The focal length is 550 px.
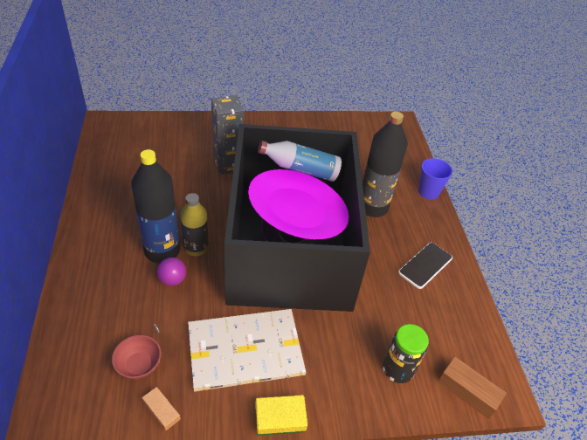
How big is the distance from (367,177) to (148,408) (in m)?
0.765

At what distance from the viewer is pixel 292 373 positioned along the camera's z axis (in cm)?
115.6

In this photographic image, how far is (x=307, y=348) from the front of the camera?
1212 millimetres

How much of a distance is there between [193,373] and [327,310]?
0.340 metres

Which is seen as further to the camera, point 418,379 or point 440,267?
point 440,267

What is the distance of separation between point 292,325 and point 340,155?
47.3cm

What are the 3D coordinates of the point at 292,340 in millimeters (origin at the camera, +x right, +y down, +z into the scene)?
(-3, 267, 1208)

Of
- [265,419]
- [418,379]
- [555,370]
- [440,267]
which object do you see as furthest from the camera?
[555,370]

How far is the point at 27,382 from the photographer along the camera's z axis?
1.109 m

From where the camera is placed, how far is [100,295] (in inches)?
49.75

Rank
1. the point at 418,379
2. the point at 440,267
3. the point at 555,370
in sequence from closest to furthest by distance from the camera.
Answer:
1. the point at 418,379
2. the point at 440,267
3. the point at 555,370

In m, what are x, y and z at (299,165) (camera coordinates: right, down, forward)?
(0.014, -0.131, 1.314)

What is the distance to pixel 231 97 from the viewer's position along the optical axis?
146.8 cm

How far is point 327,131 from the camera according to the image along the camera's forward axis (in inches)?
54.80

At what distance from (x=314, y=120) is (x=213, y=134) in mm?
395

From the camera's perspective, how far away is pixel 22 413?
3.499 ft

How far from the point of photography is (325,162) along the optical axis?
1327 mm

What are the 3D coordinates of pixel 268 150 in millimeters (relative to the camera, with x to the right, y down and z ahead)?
(-59, -165, 1302)

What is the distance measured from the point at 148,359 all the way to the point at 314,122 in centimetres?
94.6

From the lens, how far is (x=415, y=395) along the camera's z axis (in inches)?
45.50

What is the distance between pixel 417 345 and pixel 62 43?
3.934 feet
